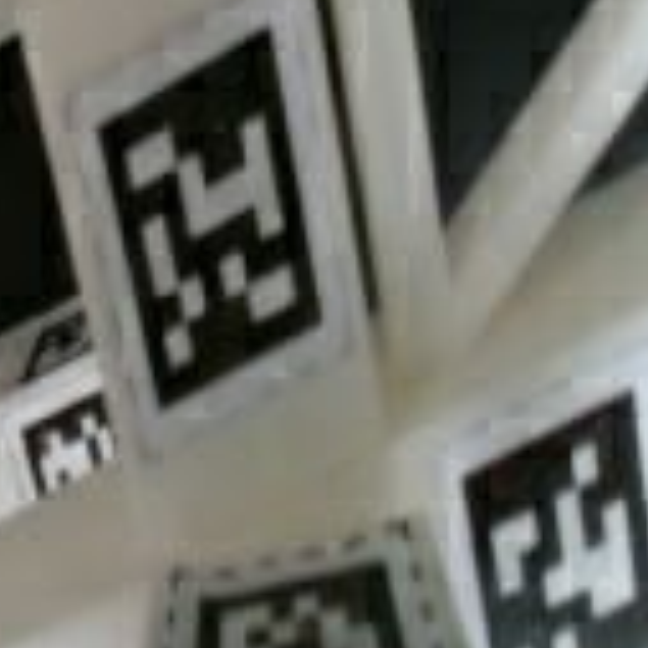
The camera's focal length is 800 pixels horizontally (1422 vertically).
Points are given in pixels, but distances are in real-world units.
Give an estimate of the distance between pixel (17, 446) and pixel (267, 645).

Approx. 0.106 meters

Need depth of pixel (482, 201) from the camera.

Approx. 0.106 meters

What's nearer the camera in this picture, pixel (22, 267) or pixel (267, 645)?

Pixel (267, 645)

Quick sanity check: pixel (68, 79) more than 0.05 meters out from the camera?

Yes

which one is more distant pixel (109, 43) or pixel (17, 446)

Pixel (17, 446)

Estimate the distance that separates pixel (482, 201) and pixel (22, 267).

Approx. 0.123 meters

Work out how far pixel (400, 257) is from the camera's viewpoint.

Approx. 0.100 meters

